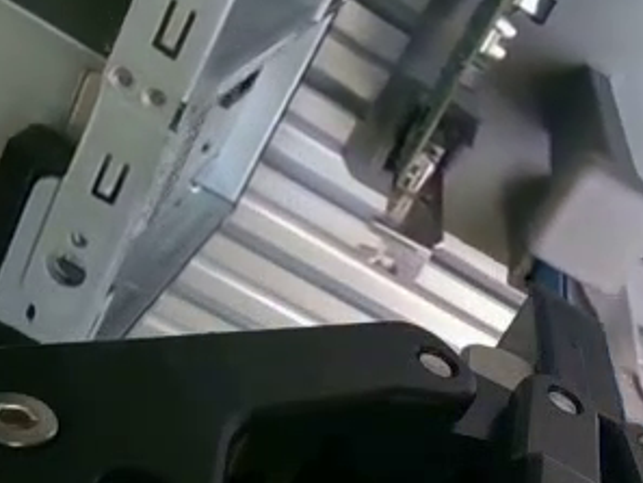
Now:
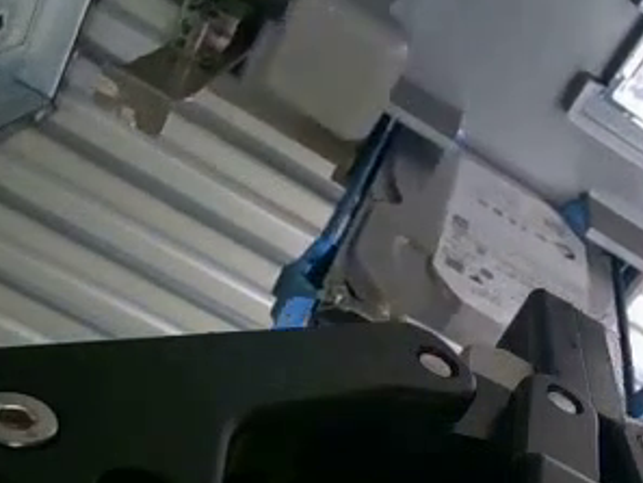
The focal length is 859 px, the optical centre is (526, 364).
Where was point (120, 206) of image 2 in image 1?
[286, 296]
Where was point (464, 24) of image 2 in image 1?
[629, 137]
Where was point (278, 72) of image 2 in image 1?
[550, 240]
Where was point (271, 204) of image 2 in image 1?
[430, 294]
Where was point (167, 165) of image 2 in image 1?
[335, 260]
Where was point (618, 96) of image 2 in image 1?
out of view
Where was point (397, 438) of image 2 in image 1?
on the gripper
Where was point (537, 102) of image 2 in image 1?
out of view
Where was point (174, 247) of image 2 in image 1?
hidden
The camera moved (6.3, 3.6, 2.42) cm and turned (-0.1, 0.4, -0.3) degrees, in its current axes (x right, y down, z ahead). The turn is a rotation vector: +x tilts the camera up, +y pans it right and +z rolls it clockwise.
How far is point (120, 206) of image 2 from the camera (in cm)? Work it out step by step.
In image 1: (286, 296)
Lens distortion: small
Corrected for the turn = (286, 296) rotated by (0.1, -0.4, 0.3) degrees = (280, 293)
Shift in x = 280 - 120 = 160 px
Pixels from centre = 280 - 526 = -246 px
Depth = (focal length * move right - pixels from centre * move ahead) / shift = (859 * 6.3 - (-246) * 2.42) / 160 = (5411.7 - (-595.32)) / 160 = 6007.02 / 160 = 37.5 cm
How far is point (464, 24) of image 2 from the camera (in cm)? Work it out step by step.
In image 1: (629, 137)
Lens distortion: small
Corrected for the turn = (629, 137) rotated by (0.1, -0.4, 0.3) degrees = (624, 136)
Shift in x = 624 - 464 = 160 px
Pixels from centre = 624 - 526 = 98 px
Depth = (focal length * move right - pixels from centre * move ahead) / shift = (859 * 6.3 - 98 * 2.42) / 160 = (5411.7 - 237.16) / 160 = 5174.54 / 160 = 32.3 cm
